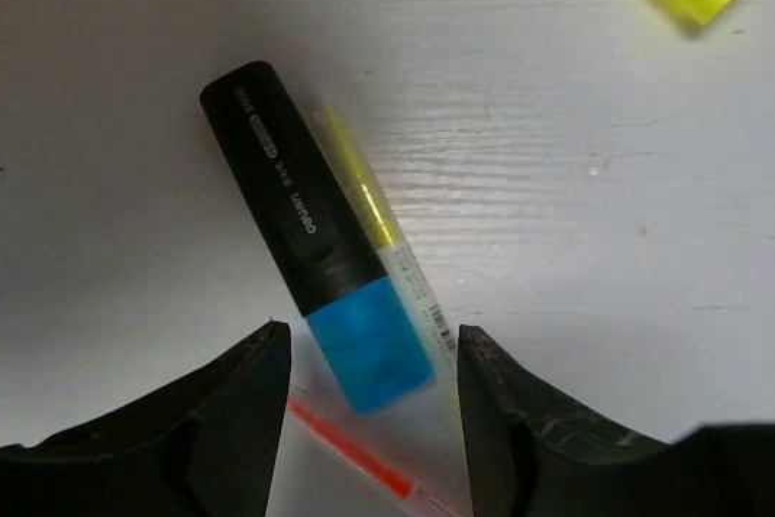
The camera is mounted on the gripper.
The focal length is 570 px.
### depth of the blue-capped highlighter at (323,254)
That's 15.9 centimeters.

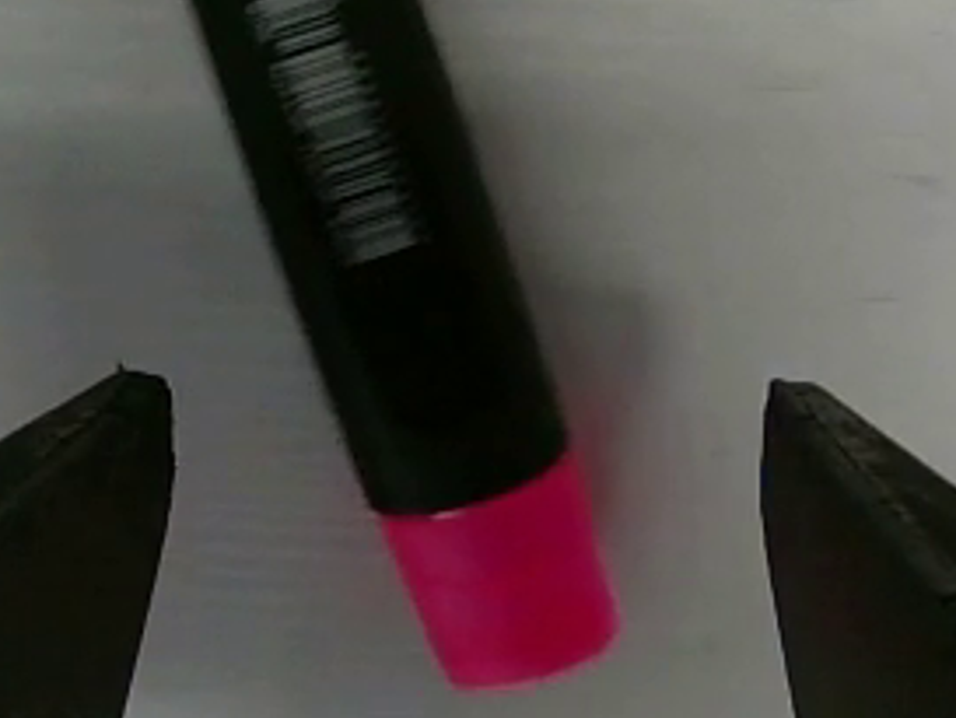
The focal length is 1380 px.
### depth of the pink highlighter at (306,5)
That's 14.7 centimeters.

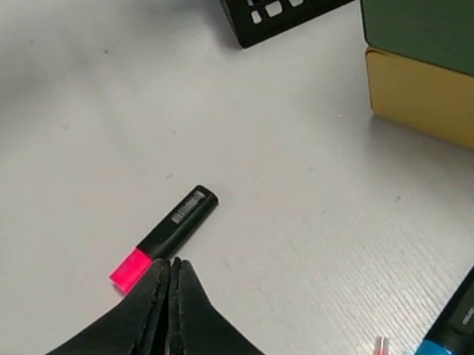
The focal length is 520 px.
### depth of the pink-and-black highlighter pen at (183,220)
That's 41.0 centimeters.

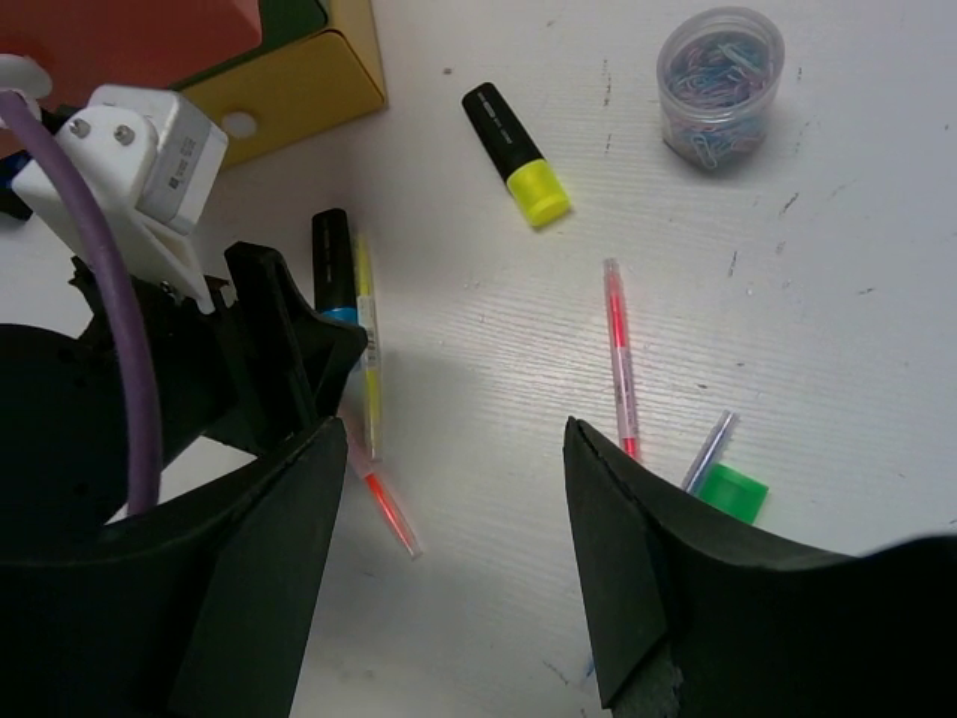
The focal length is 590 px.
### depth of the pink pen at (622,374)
That's 31.0 centimeters.

